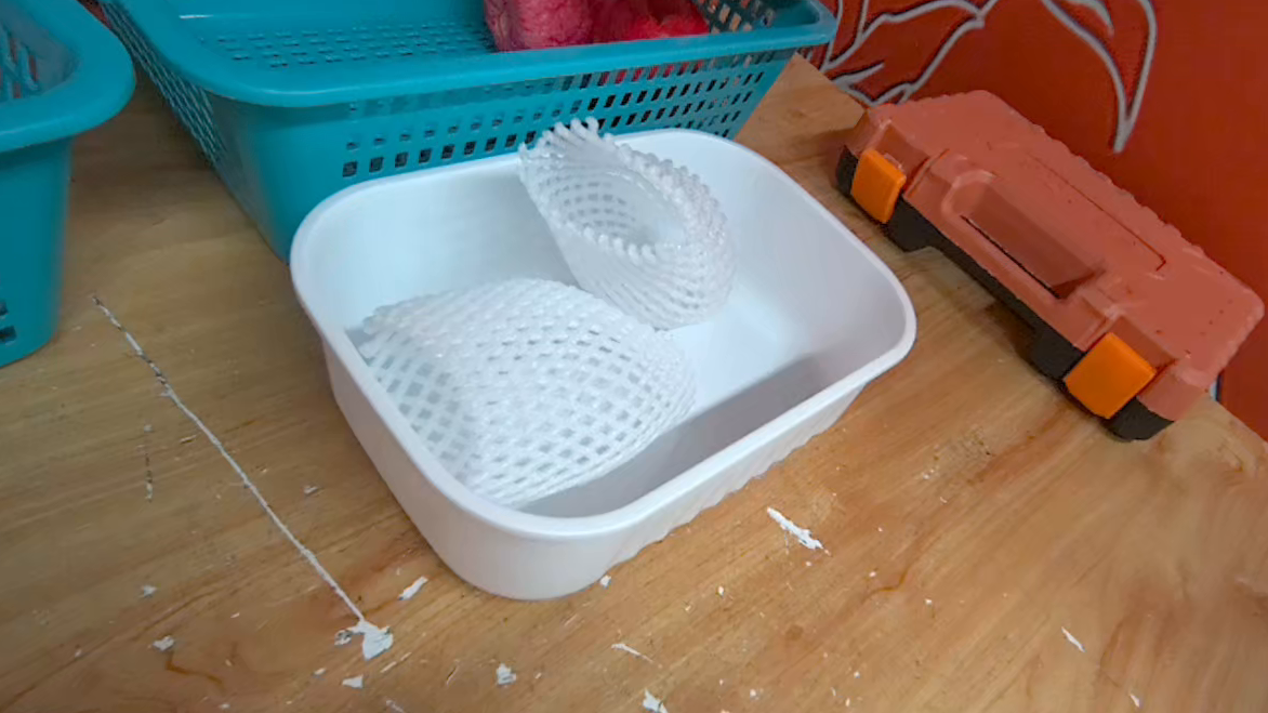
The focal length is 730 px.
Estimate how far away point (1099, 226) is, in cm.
49.3
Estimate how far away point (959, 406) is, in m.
0.417
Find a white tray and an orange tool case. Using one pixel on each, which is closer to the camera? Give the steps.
White tray: at (813, 329), depth ≈ 38.8 cm
Orange tool case: at (1137, 315), depth ≈ 42.9 cm
Compare the depths: 38.8 < 42.9
Closer: white tray
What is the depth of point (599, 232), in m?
0.300
